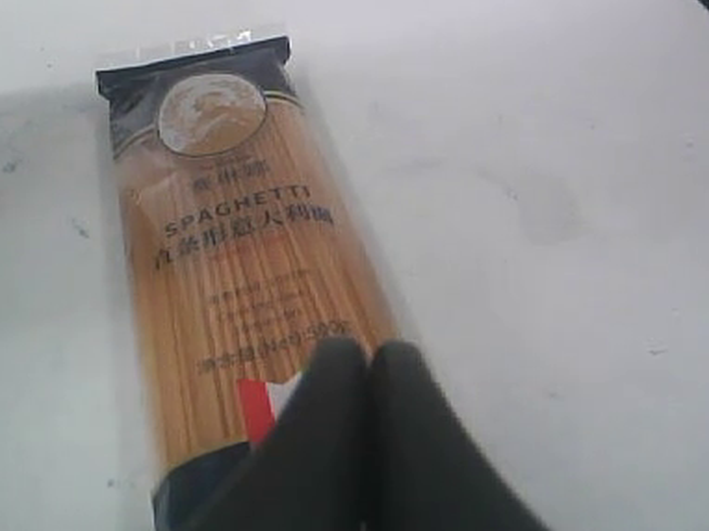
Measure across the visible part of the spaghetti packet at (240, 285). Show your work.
Actual size: about 9.1 cm
Endpoints: (132, 300), (371, 268)
Apparent size = sqrt((371 - 132)^2 + (300 - 268)^2) = 241 px
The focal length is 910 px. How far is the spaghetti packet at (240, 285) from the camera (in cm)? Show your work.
Distance from the camera = focal length * actual size / apparent size = 910 * 9.1 / 241 = 34.4 cm
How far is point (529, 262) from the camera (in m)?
0.37
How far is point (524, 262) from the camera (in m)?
0.37
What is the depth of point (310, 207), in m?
0.36
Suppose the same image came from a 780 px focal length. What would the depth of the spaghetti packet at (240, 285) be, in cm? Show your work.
Distance from the camera = focal length * actual size / apparent size = 780 * 9.1 / 241 = 29.5 cm
